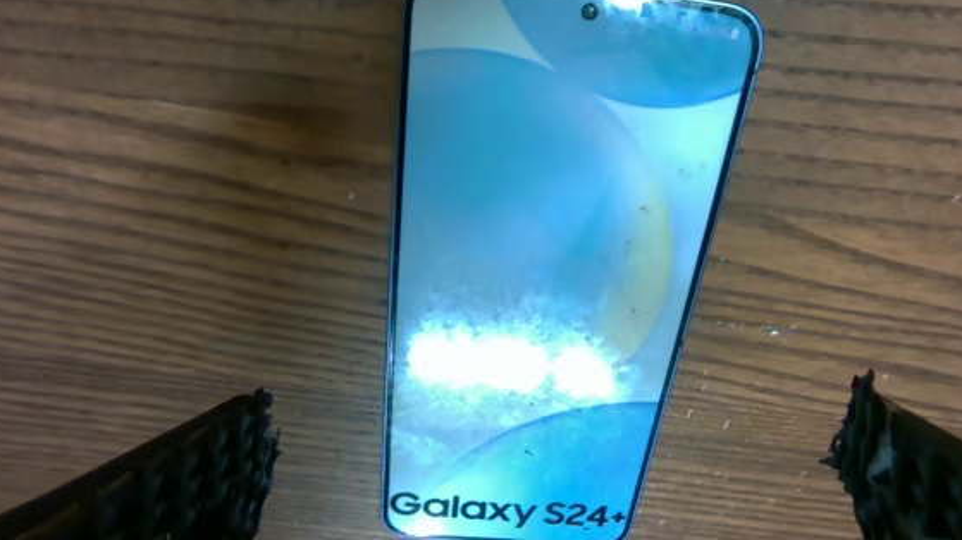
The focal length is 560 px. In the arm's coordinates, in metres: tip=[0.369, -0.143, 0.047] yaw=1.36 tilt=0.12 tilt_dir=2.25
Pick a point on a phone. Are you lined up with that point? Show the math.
Phone: pixel (579, 78)
Going straight down, the gripper lands at: (522, 301)
Offset right in the picture: about 0.012 m
Offset up in the picture: about 0.054 m
Picture right, in the arm's axes = (cos(yaw), sin(yaw)) = (cos(1.36), sin(1.36)) = (0.209, 0.978)
Picture up, in the arm's axes = (-sin(yaw), cos(yaw)) = (-0.978, 0.209)
Move = offset right * picture right + offset up * picture up = 0.012 * (0.209, 0.978) + 0.054 * (-0.978, 0.209) = (-0.050, 0.023) m
New position = tip + move = (0.369, -0.143) + (-0.050, 0.023) = (0.319, -0.120) m
Length of the move = sqrt((-0.050)^2 + 0.023^2) = 0.055 m
Lined up (within 0.02 m)? 0.055 >= 0.02, so no
